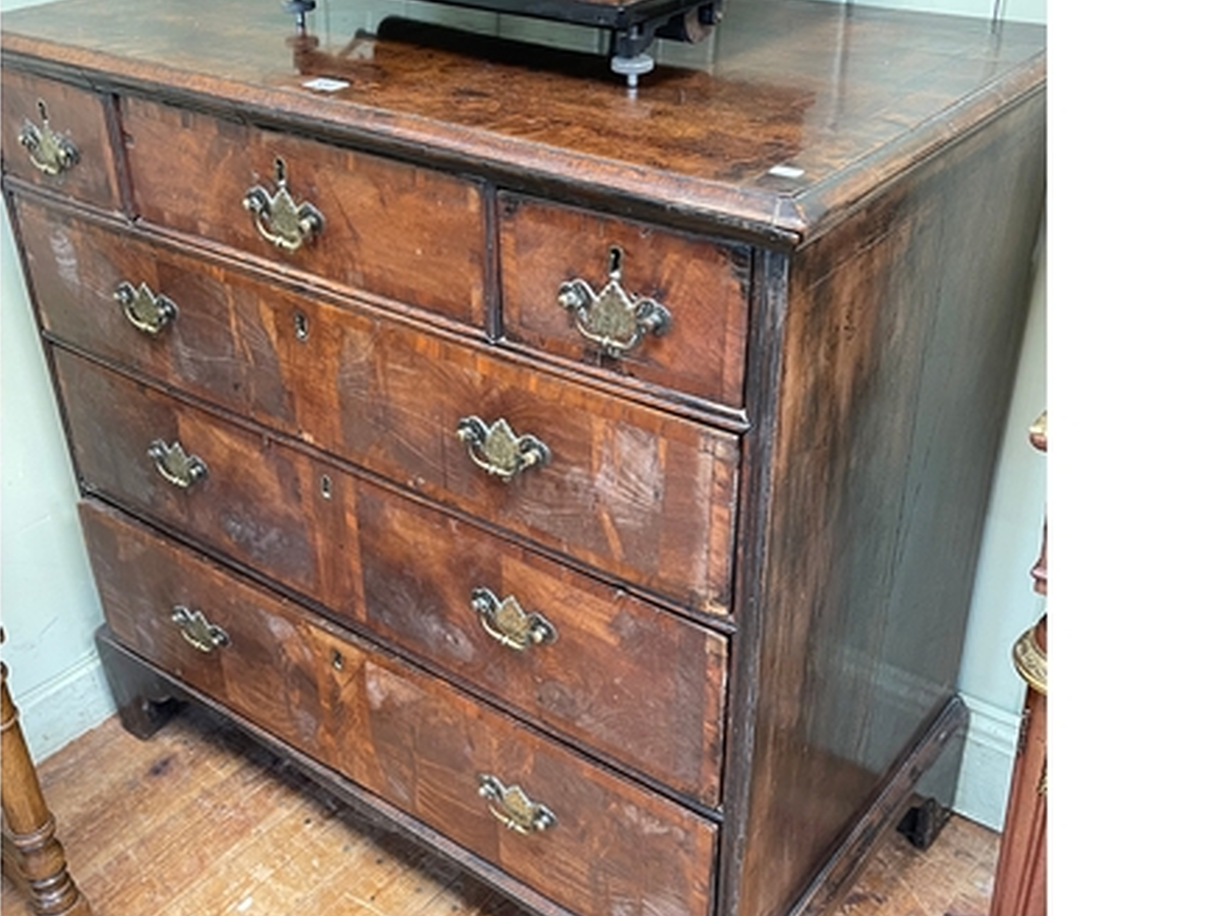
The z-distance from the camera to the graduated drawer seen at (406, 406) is 1.72m.
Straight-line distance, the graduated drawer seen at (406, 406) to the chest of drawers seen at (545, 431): 0.17m.
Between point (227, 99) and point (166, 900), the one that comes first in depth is point (227, 99).
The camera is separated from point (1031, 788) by 1.60m.
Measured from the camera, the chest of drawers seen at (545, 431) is 1.61m away.
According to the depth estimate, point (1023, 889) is 1.65m from the camera.
